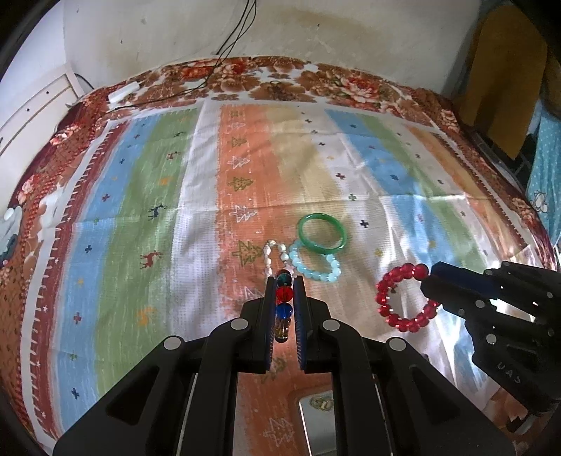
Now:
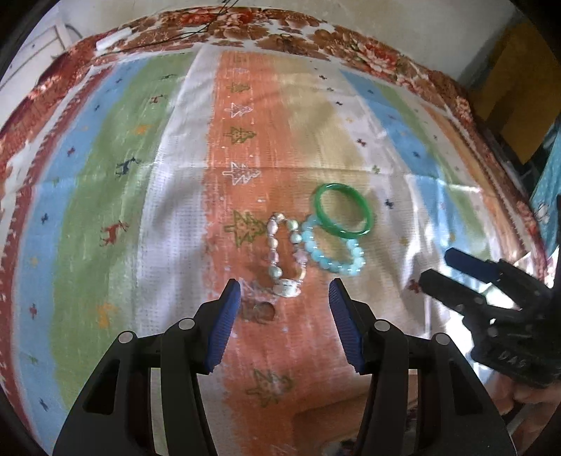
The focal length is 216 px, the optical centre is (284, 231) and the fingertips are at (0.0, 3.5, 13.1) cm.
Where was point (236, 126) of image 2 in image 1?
[238, 176]
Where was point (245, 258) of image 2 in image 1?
[248, 273]
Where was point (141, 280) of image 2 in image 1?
[174, 290]
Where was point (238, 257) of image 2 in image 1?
[243, 273]
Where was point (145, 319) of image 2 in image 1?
[176, 316]
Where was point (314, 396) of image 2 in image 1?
[304, 376]
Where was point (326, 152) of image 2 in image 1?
[308, 189]
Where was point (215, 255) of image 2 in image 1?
[226, 272]
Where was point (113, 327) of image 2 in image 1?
[151, 324]
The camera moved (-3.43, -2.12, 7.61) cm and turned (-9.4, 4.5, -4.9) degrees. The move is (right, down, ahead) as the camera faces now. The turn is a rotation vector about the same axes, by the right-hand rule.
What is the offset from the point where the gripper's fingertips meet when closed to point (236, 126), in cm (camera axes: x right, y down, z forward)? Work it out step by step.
Match in image 1: (238, 176)
Lens distortion: too large to triangulate
Estimated depth ≈ 26.8 cm
Right of the camera ≈ -6.6 cm
Down from the camera ≈ -14.6 cm
Offset = (right, down, depth) − fingertips = (-6.6, -14.6, 26.8) − (0.0, 3.5, 13.1) = (-6.6, -18.1, 13.7) cm
Between the fingers? no
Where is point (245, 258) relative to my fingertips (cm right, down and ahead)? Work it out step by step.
Match in image 1: (248, 273)
Lens distortion: small
Without the rotation = (248, 273) rotated by (9.4, -4.5, 4.9) degrees = (229, 234)
Parallax in y = 234 − 258 = -24 px
Pixels from centre = 234 − 231 = 3 px
Depth = (focal length × move down − pixels from centre × move ahead) ÷ parallax = (216 × (-2.12) − 3 × 7.61) ÷ (-24) = (-457.92 − 22.83) ÷ (-24) = -480.75 ÷ (-24) = 20.0 cm
Right of the camera = (x − centre x) × depth ÷ focal length = (245 − 284) × 20.0 ÷ 216 = -3.6 cm
Down from the camera = (y − centre y) × depth ÷ focal length = (258 − 231) × 20.0 ÷ 216 = 2.5 cm
Offset = (right, down, depth) − fingertips = (-3.6, 2.5, 20.0) − (0.0, 3.5, 13.1) = (-3.6, -1.0, 6.9) cm
Between the fingers? no
